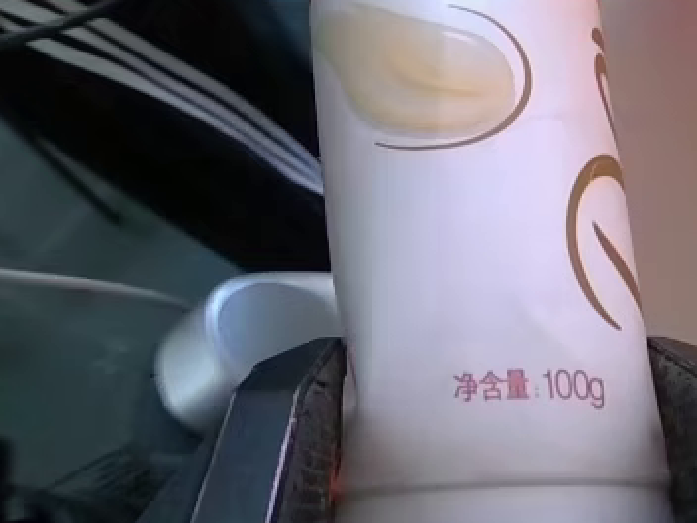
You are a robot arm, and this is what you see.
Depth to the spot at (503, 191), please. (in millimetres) 88 millimetres from the camera.
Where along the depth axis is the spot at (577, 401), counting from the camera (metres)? Somewhere near 0.079 metres.
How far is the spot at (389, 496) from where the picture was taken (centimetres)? It's 8.0 centimetres away.
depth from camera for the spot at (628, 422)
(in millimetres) About 80 millimetres from the camera.
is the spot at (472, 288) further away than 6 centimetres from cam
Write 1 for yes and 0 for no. 1
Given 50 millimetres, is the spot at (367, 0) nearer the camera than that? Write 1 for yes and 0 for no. 0
